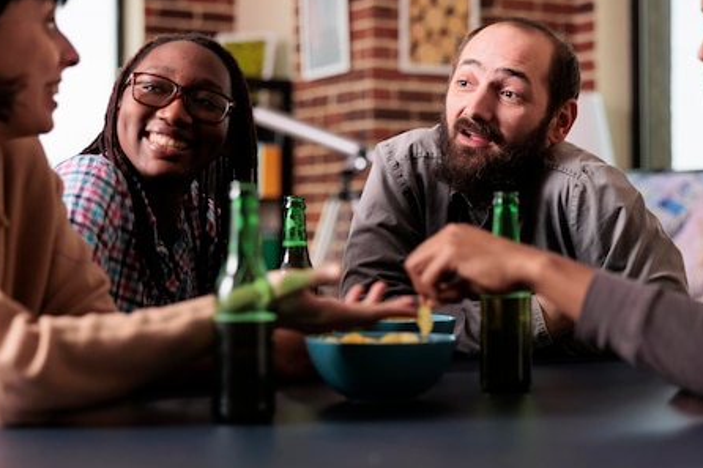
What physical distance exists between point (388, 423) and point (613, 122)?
15.2 ft

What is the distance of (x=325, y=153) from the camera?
5.70 metres

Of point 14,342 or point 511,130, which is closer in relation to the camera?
point 14,342

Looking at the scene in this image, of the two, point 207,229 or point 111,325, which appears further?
point 207,229

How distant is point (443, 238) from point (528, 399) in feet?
0.65

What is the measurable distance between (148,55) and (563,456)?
1313 millimetres

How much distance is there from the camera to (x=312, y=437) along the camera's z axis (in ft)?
3.57

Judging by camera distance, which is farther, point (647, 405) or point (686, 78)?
point (686, 78)

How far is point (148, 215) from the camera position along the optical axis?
79.4 inches

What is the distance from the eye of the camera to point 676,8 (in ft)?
18.0

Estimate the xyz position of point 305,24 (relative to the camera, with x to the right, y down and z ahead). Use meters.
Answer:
(-0.21, -0.97, 5.72)

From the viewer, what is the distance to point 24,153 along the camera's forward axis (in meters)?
1.45

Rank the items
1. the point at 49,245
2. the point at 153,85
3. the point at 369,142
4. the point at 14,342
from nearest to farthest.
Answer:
the point at 14,342, the point at 49,245, the point at 153,85, the point at 369,142

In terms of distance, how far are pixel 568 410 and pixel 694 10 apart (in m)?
4.49

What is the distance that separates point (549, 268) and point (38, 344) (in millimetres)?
491

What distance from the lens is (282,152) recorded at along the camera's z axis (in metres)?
5.92

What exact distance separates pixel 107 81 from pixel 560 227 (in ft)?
15.0

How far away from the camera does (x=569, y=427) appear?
1.14 metres

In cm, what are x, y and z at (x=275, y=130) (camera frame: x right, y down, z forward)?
(-34, -46, 545)

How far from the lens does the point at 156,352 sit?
1139 millimetres

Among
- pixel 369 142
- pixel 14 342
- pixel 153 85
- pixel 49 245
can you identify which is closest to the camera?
pixel 14 342

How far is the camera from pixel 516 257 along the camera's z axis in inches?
49.5

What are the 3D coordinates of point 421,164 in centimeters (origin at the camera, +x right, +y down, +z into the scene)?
(13, -13, 229)
